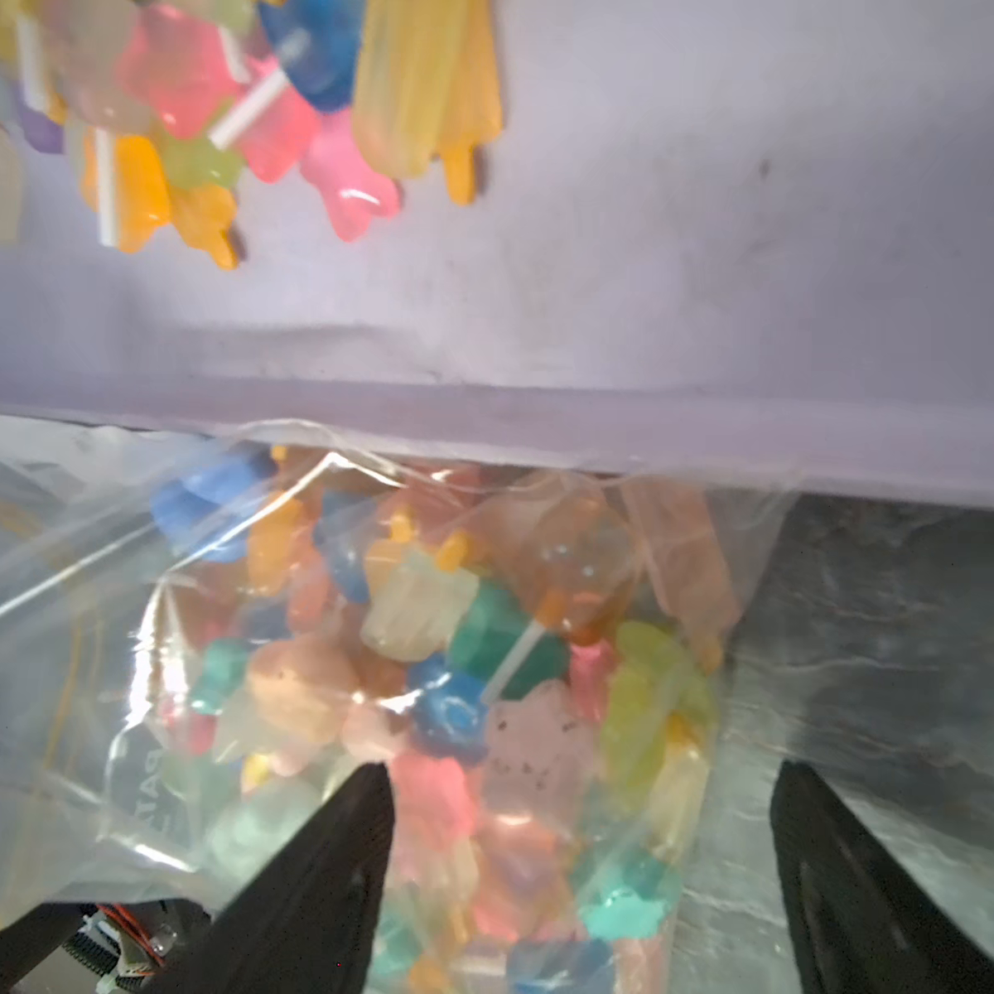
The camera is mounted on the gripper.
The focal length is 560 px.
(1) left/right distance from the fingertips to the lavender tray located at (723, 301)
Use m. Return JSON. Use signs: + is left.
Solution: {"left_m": -0.022}
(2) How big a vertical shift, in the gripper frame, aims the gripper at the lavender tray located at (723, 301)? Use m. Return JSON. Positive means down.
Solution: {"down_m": -0.073}
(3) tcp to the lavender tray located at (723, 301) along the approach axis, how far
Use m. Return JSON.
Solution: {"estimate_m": 0.025}
